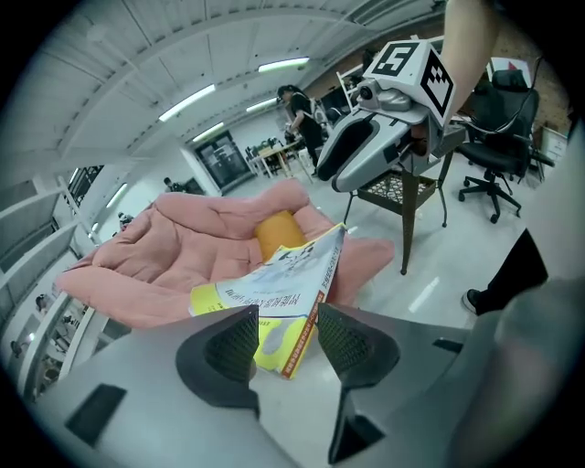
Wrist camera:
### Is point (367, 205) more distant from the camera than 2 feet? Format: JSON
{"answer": true}

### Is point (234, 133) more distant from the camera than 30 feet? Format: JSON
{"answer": false}

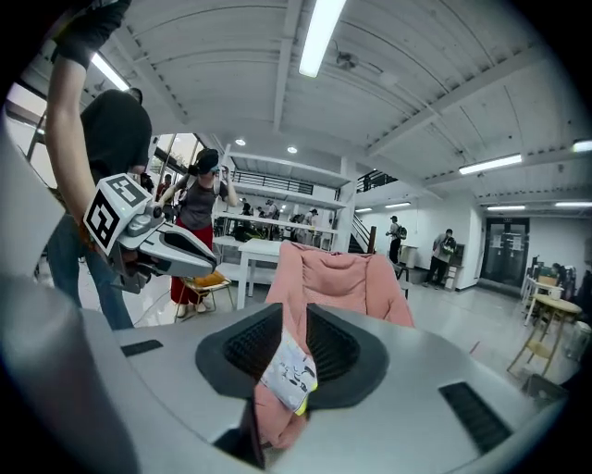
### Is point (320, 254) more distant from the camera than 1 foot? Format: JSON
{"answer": true}

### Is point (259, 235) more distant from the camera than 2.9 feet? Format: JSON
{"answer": true}

